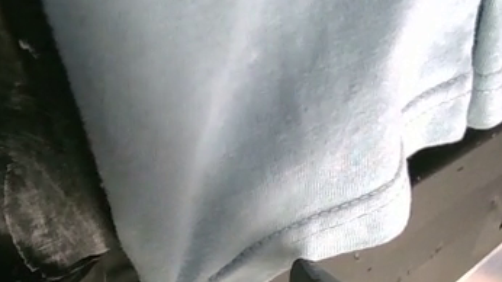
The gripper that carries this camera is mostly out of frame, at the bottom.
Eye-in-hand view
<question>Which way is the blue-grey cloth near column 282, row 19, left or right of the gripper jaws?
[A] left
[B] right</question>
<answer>[B]</answer>
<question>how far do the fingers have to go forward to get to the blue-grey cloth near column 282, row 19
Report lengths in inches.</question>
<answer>0.6 in</answer>
